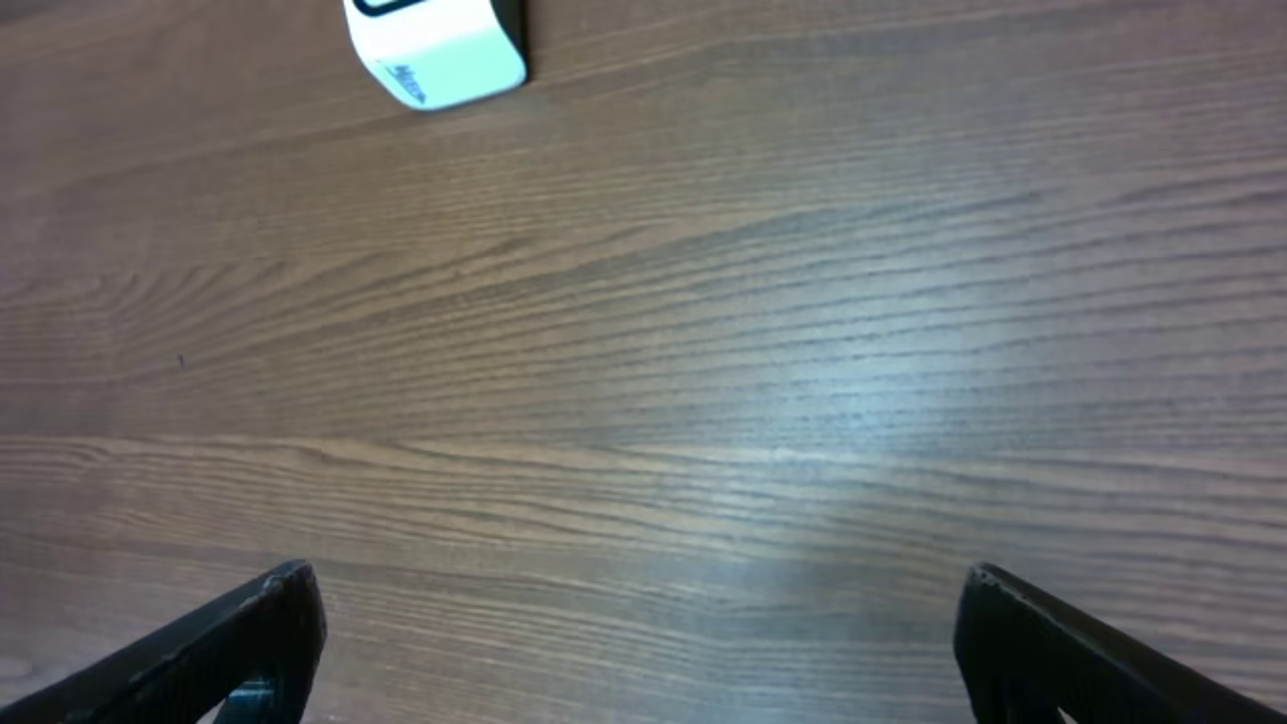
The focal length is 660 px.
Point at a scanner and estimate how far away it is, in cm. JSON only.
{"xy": [437, 45], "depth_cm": 36.0}
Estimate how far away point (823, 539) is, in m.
0.31
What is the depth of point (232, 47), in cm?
49.2
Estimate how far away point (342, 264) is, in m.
0.42
